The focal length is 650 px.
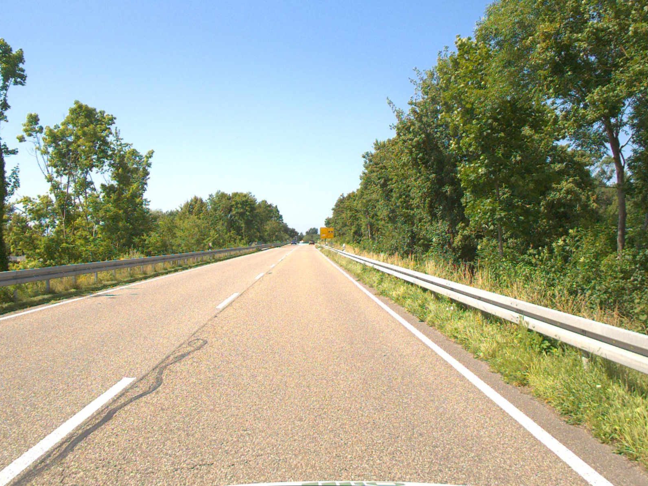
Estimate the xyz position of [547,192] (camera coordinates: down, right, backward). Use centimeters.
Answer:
(-197, 910, -2667)

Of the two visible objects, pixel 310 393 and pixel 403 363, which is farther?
pixel 403 363

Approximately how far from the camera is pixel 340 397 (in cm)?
654

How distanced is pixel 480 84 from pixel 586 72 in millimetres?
7261

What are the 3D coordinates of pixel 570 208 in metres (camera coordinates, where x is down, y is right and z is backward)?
(-1.35, 10.22, -27.19)

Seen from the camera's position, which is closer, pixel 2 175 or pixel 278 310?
pixel 278 310

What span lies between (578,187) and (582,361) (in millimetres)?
23718

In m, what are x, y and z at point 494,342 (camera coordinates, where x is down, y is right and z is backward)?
(1.25, 2.24, -8.60)

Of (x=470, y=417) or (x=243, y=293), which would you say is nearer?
(x=470, y=417)

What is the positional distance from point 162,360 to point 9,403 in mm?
2341

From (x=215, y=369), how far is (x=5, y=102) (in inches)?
1218

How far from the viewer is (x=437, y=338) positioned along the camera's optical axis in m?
10.4

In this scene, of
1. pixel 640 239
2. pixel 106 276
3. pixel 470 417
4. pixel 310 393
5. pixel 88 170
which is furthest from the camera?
pixel 88 170

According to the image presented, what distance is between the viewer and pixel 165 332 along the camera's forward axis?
35.8 ft

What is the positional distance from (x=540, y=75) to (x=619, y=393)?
1025 centimetres

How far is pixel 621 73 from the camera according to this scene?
12.3 meters

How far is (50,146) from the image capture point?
153ft

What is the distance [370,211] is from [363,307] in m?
51.0

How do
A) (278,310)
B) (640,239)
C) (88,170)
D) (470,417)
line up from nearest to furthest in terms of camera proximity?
(470,417), (278,310), (640,239), (88,170)

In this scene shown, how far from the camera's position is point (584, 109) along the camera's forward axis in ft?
44.3

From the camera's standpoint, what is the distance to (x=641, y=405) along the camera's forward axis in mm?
5167

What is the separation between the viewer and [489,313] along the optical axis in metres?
10.7

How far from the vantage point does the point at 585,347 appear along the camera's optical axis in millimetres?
5939
